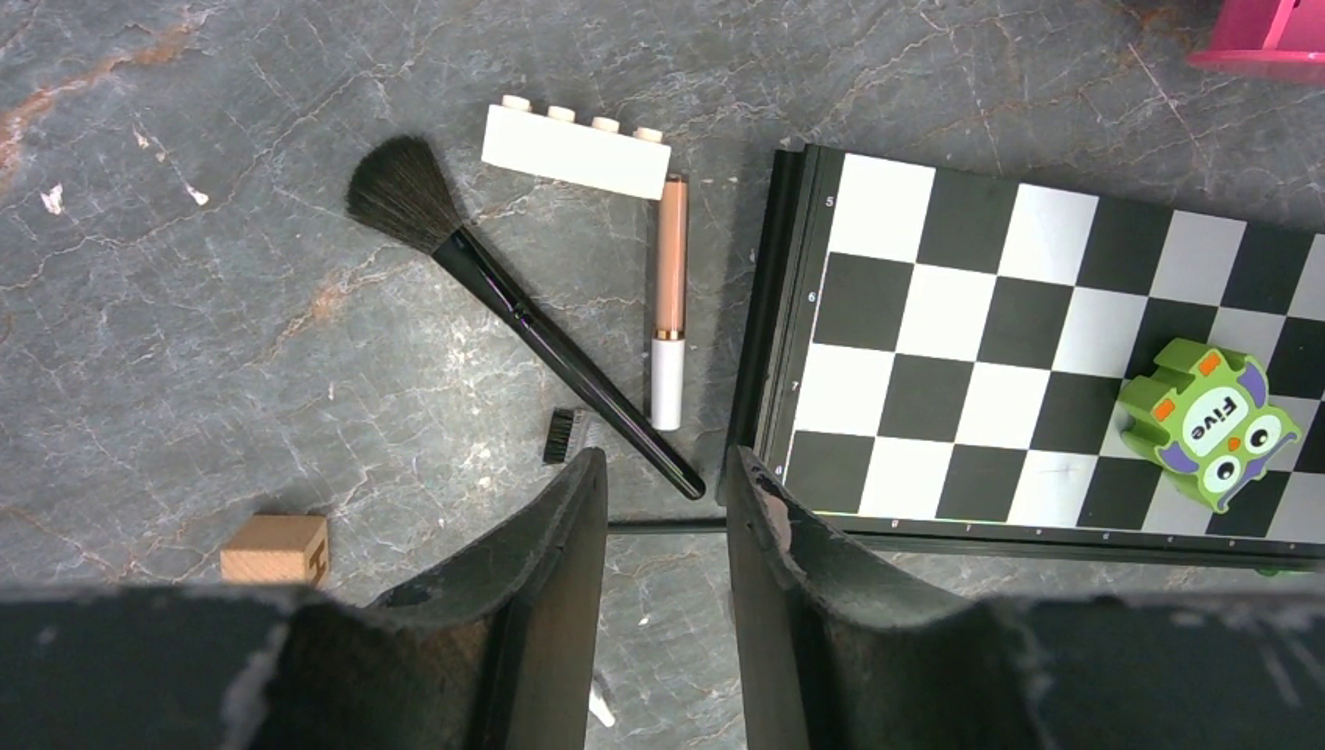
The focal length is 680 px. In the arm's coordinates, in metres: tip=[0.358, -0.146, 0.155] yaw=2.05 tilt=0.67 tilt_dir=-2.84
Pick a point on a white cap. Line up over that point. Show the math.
White cap: at (669, 350)
Going straight down, the gripper lands at: (620, 346)
Error right in the picture: about 0.019 m
Error up in the picture: about 0.000 m
Picture right, in the arm's axes = (cos(yaw), sin(yaw)) = (cos(2.05), sin(2.05)) = (-0.461, 0.887)
Picture up, in the arm's axes = (-sin(yaw), cos(yaw)) = (-0.887, -0.461)
Move = error right * picture right + error up * picture up = 0.019 * (-0.461, 0.887) + 0.000 * (-0.887, -0.461) = (-0.009, 0.017) m
Target = tip + move = (0.358, -0.146) + (-0.009, 0.017) = (0.349, -0.129) m
Distance to move = sqrt((-0.009)^2 + 0.017^2) = 0.019 m
Lined up already (within 0.02 m)? 0.019 < 0.02, so yes
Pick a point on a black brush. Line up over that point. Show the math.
Black brush: at (397, 199)
Going straight down, the gripper lands at: (620, 346)
Error right in the picture: about -0.080 m
Error up in the picture: about 0.061 m
Picture right, in the arm's axes = (cos(yaw), sin(yaw)) = (cos(2.05), sin(2.05)) = (-0.461, 0.887)
Picture up, in the arm's axes = (-sin(yaw), cos(yaw)) = (-0.887, -0.461)
Move = error right * picture right + error up * picture up = -0.080 * (-0.461, 0.887) + 0.061 * (-0.887, -0.461) = (-0.017, -0.099) m
Target = tip + move = (0.358, -0.146) + (-0.017, -0.099) = (0.341, -0.245) m
Distance to move = sqrt((-0.017)^2 + (-0.099)^2) = 0.100 m
Lined up already (within 0.02 m)? 0.100 >= 0.02, so no
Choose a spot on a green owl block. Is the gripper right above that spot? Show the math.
Green owl block: at (1211, 430)
Going straight down, the gripper lands at: (620, 346)
Error right in the picture: about 0.241 m
Error up in the picture: about -0.033 m
Picture right, in the arm's axes = (cos(yaw), sin(yaw)) = (cos(2.05), sin(2.05)) = (-0.461, 0.887)
Picture up, in the arm's axes = (-sin(yaw), cos(yaw)) = (-0.887, -0.461)
Move = error right * picture right + error up * picture up = 0.241 * (-0.461, 0.887) + (-0.033) * (-0.887, -0.461) = (-0.082, 0.229) m
Target = tip + move = (0.358, -0.146) + (-0.082, 0.229) = (0.276, 0.083) m
Distance to move = sqrt((-0.082)^2 + 0.229^2) = 0.243 m
Lined up (within 0.02 m)? 0.243 >= 0.02, so no
